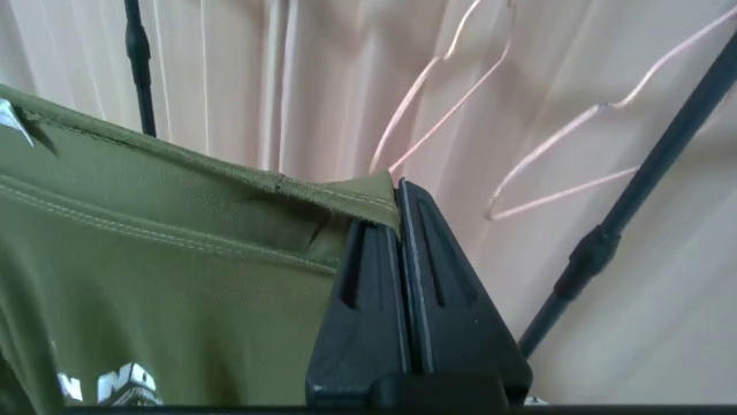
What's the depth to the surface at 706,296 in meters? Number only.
0.621
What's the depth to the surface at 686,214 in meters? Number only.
0.570
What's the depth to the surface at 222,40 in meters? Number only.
0.699
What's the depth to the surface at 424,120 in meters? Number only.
0.647
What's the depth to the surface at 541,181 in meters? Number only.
0.619
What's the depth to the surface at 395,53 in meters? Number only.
0.599
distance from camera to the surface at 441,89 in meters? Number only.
0.608
